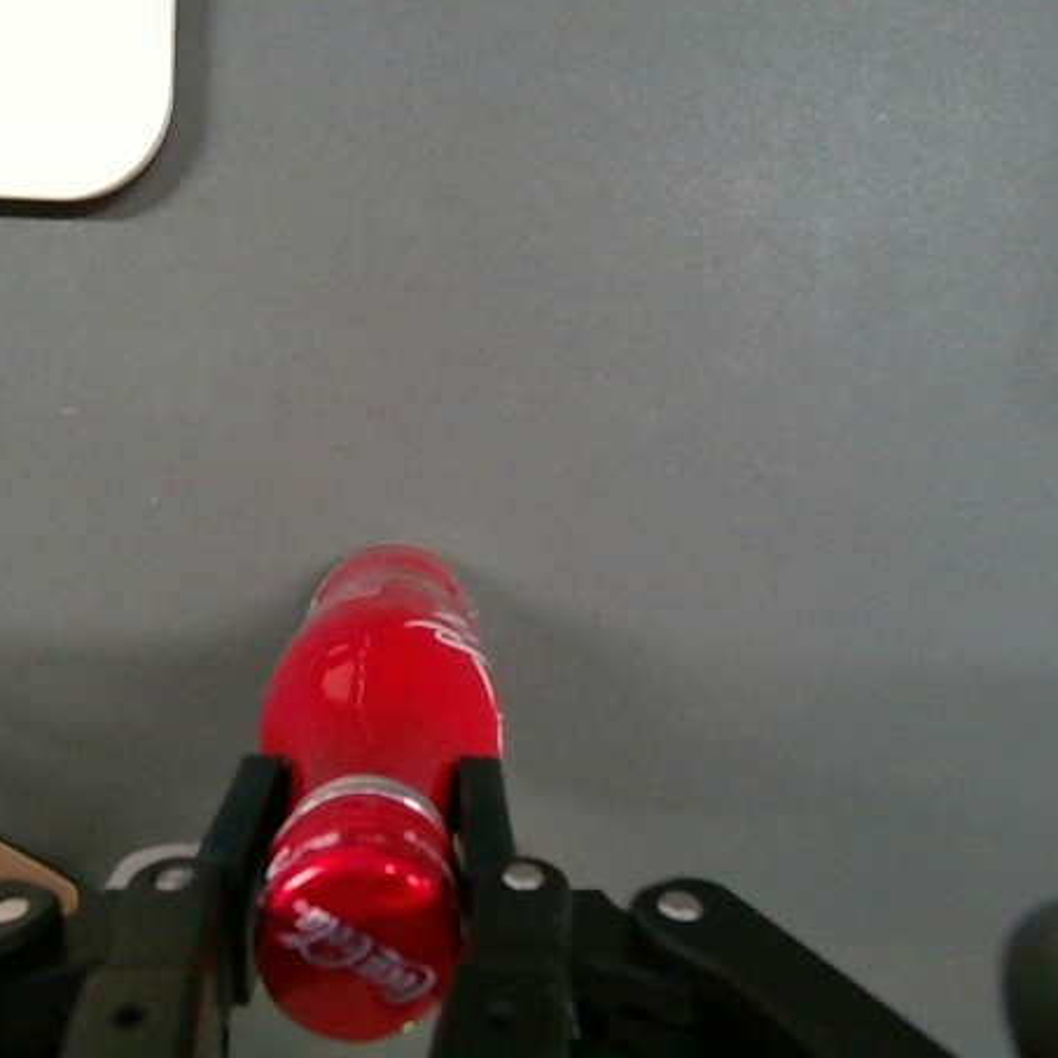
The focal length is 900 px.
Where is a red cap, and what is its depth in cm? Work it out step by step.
Position in the image: (360, 923)
Opposite edges: (262, 908), (456, 908)
Size in pixels = 456 - 262 = 194 px
Physical size ~ 2.5 cm
Depth = focal length * physical size / size in pixels = 900 * 2.5 / 194 = 11.6 cm
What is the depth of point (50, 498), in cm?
29.8
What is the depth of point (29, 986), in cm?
9.7
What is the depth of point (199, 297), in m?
0.290
